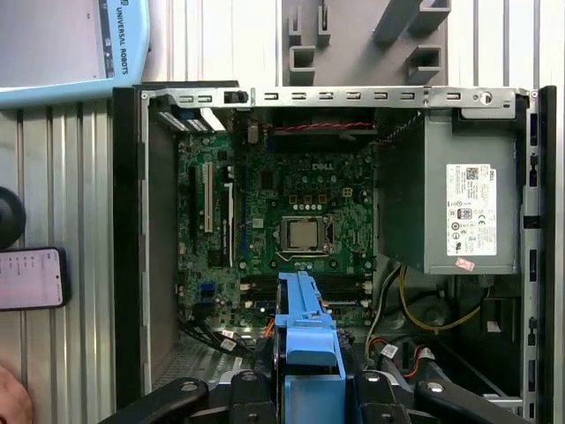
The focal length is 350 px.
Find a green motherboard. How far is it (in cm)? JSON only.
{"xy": [263, 212], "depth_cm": 43.7}
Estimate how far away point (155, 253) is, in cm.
34.0
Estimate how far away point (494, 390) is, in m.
0.31
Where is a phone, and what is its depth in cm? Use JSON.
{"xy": [32, 273], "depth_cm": 44.3}
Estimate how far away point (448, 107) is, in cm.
28.1
